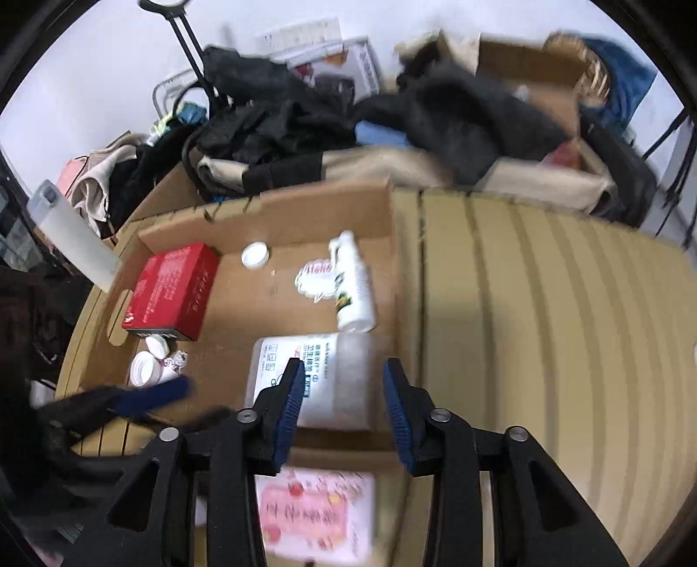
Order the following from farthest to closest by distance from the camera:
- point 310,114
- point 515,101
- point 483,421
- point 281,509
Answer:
point 310,114, point 515,101, point 483,421, point 281,509

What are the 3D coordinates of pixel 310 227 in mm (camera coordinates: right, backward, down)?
(-33, -261, -68)

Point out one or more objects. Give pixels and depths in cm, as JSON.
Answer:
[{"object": "open cardboard box", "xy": [279, 210], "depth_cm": 24.4}, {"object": "pink-printed pack", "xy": [316, 515], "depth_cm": 13.3}, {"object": "small white jar", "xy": [255, 255], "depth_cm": 27.2}, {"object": "white wipes pack", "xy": [323, 380], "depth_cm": 16.1}, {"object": "ribbed table", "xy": [545, 327], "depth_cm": 18.9}, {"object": "white spray bottle", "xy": [355, 288], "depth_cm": 20.7}]

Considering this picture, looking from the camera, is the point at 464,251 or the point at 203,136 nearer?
the point at 464,251

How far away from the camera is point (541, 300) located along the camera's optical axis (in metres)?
0.202

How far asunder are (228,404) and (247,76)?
64.6cm

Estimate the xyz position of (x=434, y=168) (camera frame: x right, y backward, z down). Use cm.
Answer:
(11.5, -29.9, -16.2)

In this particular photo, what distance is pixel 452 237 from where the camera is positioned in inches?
10.11

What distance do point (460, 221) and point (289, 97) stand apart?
483 millimetres

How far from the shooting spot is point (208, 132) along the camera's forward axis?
0.410 metres

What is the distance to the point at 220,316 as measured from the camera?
9.93 inches

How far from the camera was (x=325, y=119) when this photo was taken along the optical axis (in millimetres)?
383

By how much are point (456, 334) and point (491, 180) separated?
0.706 feet

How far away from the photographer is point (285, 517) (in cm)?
13.3

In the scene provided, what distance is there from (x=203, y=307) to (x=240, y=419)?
22.0cm

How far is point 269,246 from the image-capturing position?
0.930 feet

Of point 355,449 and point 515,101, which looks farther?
point 515,101

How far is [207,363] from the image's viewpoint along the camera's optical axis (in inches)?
8.94
